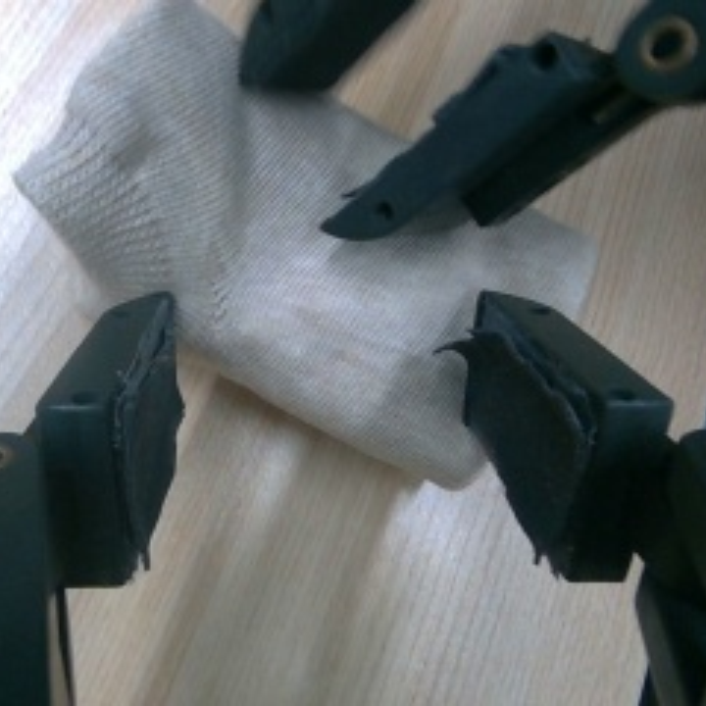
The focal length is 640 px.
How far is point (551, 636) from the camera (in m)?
0.121
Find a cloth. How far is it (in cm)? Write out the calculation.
Position in the image: (189, 175)
Opposite edges: (68, 112), (449, 339)
Size in pixels = √((449 - 68)² + (339 - 112)²) = 443 px
Real size ≈ 6.1 cm
Depth = focal length · real size / size in pixels = 640 · 6.1 / 443 = 8.8 cm
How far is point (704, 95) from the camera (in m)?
0.069
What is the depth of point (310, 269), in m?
0.098
